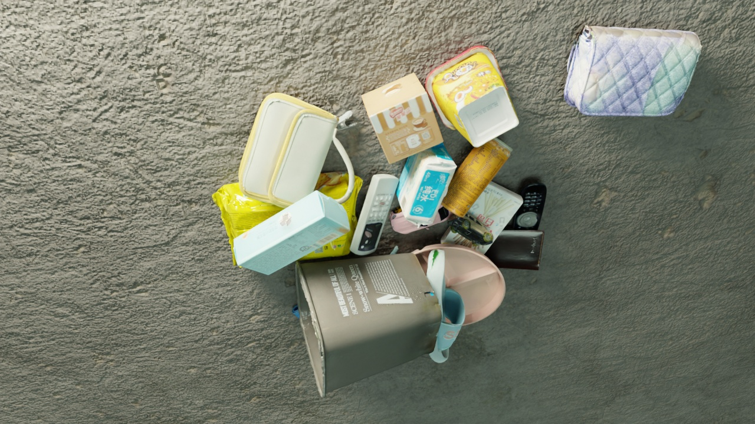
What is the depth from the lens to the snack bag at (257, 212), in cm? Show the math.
Edges: (212, 200), (362, 185)
Real span parallel to the image plane ≈ 26.1 cm
Apparent span = √((362 − 212)² + (200 − 185)²) = 151 px
Focal length ≈ 540 px
Depth = focal length × real span ÷ apparent span = 540 × 26.1 ÷ 151 = 93.3 cm
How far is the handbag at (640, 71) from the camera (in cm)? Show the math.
Edges: (567, 68), (693, 75)
Real span parallel to the image plane ≈ 20.2 cm
Apparent span = √((693 − 567)² + (75 − 68)²) = 126 px
Depth = focal length × real span ÷ apparent span = 540 × 20.2 ÷ 126 = 86.6 cm
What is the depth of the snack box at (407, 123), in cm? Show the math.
Edges: (387, 83), (417, 153)
Real span parallel to the image plane ≈ 11.9 cm
Apparent span = √((417 − 387)² + (153 − 83)²) = 76 px
Depth = focal length × real span ÷ apparent span = 540 × 11.9 ÷ 76 = 84.6 cm
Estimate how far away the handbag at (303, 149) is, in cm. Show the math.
Edges: (238, 168), (353, 169)
Real span parallel to the image plane ≈ 17.6 cm
Apparent span = √((353 − 238)² + (169 − 168)²) = 115 px
Depth = focal length × real span ÷ apparent span = 540 × 17.6 ÷ 115 = 82.6 cm
